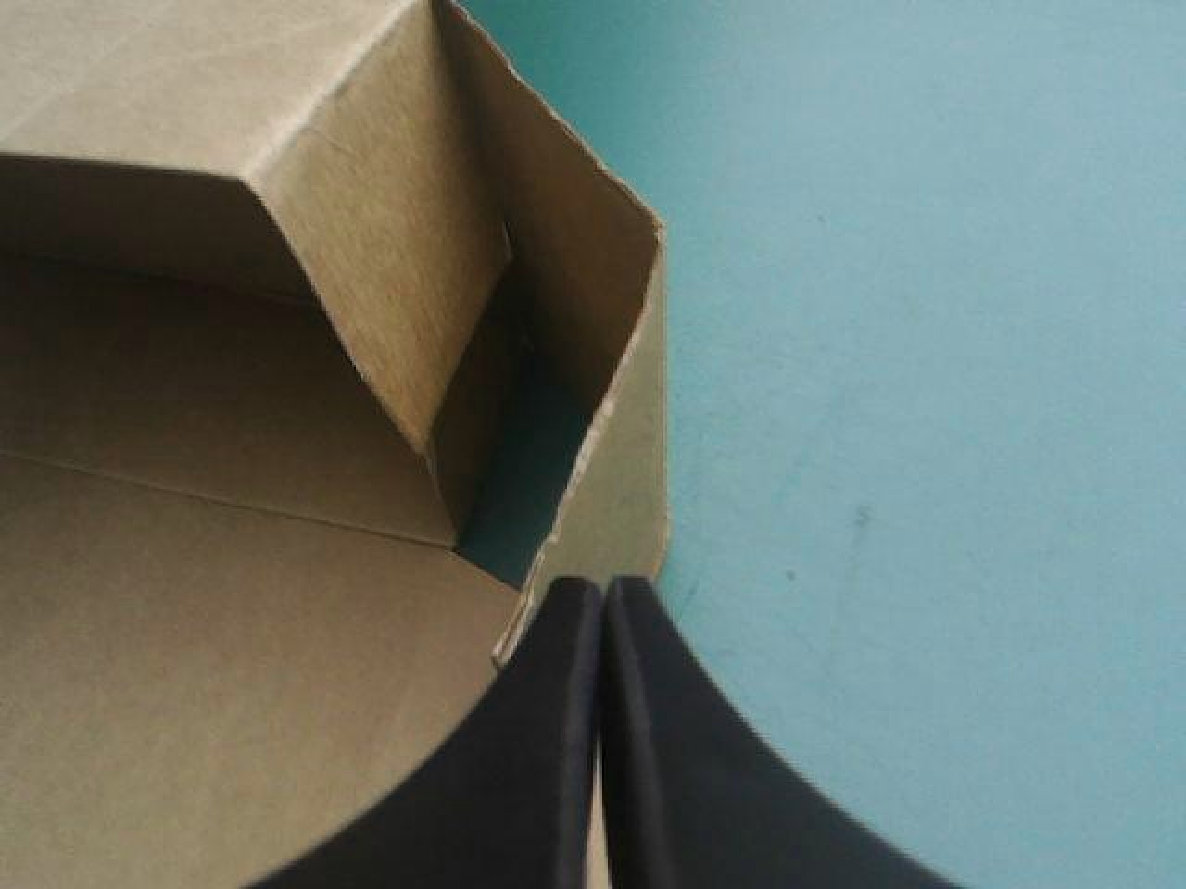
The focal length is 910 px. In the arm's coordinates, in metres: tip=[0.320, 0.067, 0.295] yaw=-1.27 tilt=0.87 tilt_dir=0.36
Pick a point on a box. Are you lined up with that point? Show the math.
Box: pixel (252, 662)
Spot straight below the gripper: (626, 807)
Gap right in the image ~ -0.135 m
Gap up in the image ~ 0.047 m
Image right, in the arm's axes = (cos(yaw), sin(yaw)) = (cos(-1.27), sin(-1.27)) = (0.296, -0.955)
Image up, in the arm's axes = (-sin(yaw), cos(yaw)) = (0.955, 0.296)
Move = gap right * image right + gap up * image up = -0.135 * (0.296, -0.955) + 0.047 * (0.955, 0.296) = (0.005, 0.143) m
Goal = tip + move = (0.320, 0.067) + (0.005, 0.143) = (0.325, 0.210) m
Distance to move = sqrt(0.005**2 + 0.143**2) = 0.143 m
Lined up (within 0.02 m)? 0.143 >= 0.02, so no
